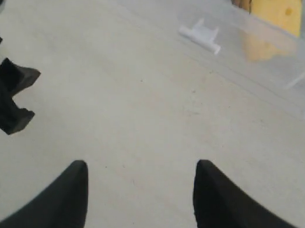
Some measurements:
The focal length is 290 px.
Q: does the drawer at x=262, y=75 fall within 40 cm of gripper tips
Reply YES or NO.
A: YES
